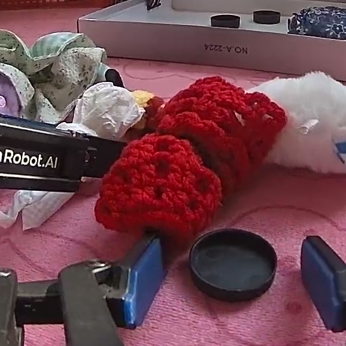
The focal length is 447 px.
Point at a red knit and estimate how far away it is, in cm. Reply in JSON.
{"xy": [195, 157], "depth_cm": 17.2}
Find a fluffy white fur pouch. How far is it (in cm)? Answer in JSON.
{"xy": [333, 127], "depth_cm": 19.3}
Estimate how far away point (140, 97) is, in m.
0.241
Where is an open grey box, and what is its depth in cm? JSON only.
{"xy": [242, 50], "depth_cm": 35.9}
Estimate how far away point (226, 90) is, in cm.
19.4
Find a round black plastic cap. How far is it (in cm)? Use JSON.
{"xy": [232, 264], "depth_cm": 15.5}
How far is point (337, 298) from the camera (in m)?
0.090
